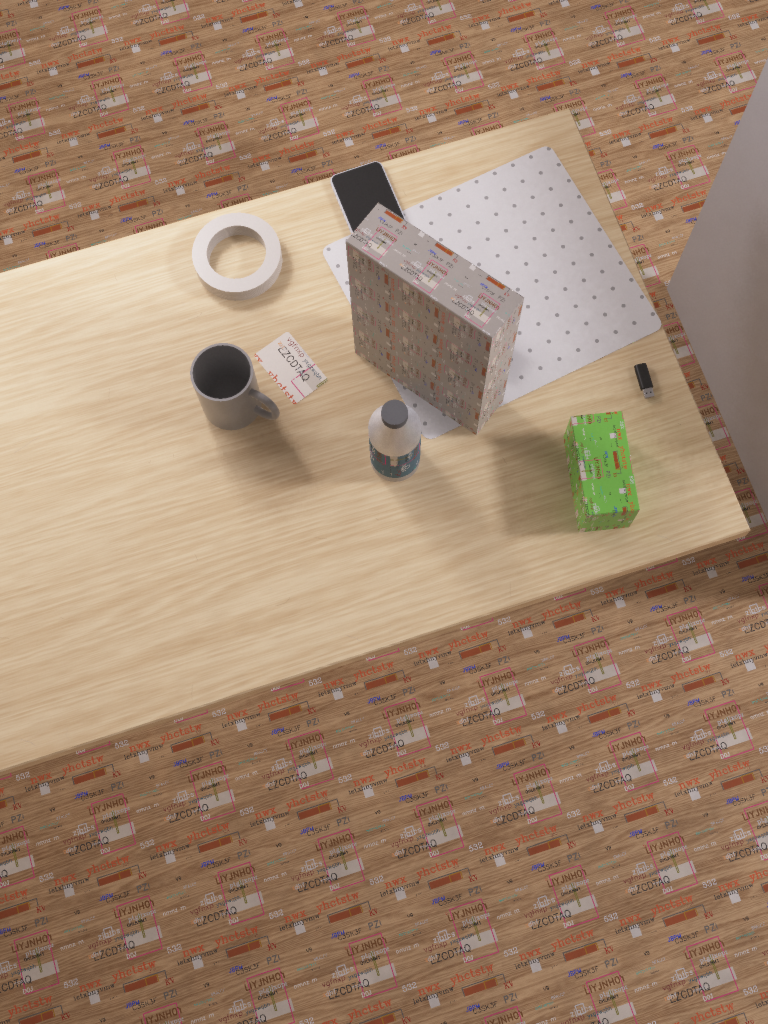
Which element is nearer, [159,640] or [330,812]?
[159,640]

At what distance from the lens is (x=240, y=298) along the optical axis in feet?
5.22

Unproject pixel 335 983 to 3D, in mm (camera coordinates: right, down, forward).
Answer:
(-79, 770, 2038)

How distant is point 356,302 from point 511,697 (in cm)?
96.7

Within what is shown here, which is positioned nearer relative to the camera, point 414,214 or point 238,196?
point 414,214

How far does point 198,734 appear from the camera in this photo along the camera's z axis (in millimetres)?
2159

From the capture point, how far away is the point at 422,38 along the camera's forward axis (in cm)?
257.1

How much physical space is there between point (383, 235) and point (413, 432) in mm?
230

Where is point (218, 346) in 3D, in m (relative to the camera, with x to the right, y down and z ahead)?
(-0.196, -0.196, 1.477)

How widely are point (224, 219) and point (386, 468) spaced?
405 millimetres

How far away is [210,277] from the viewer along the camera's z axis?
1580 millimetres

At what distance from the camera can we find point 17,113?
253.1 cm

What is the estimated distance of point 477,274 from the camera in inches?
50.76

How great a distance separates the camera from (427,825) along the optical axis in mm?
2109

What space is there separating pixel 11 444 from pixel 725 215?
1.20 meters

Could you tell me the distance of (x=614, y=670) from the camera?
2.18 meters

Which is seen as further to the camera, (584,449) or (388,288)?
(584,449)
